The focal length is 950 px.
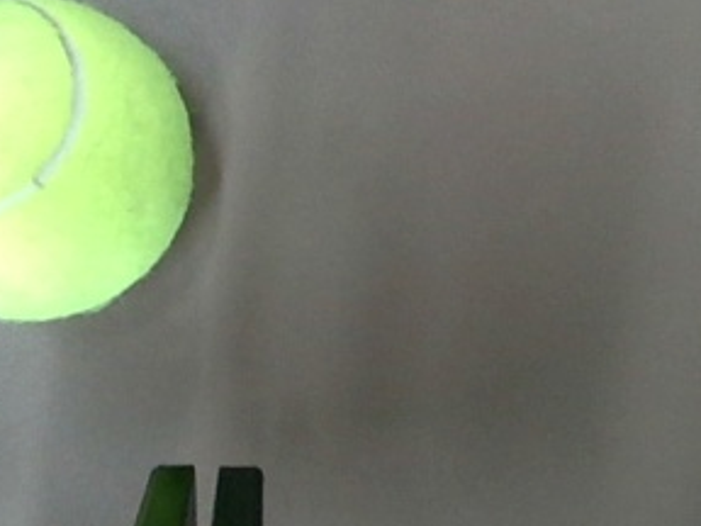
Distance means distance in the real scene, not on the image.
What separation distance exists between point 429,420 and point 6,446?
99 mm

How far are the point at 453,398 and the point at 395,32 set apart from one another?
88mm

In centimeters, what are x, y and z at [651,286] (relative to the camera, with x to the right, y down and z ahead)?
(7.2, 0.5, 23.8)

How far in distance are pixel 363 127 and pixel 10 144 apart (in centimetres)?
9.1

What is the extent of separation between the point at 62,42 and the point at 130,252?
0.041 meters

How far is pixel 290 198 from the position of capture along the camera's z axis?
0.725 ft

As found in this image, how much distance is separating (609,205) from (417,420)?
6.9cm

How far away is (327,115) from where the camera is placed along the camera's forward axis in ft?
0.723

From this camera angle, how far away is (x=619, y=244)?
23.6 centimetres

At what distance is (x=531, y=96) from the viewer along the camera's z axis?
22.8 centimetres

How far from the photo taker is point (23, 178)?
0.515ft

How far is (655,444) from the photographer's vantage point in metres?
0.242

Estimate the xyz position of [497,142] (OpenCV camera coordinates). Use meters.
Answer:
(0.035, -0.029, 0.228)

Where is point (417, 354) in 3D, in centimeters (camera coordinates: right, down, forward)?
(1.5, 2.1, 23.0)

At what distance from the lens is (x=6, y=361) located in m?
0.214

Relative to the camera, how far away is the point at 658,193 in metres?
0.236

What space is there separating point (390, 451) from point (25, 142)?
118 mm

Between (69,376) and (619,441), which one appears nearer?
(69,376)

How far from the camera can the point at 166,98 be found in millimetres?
178
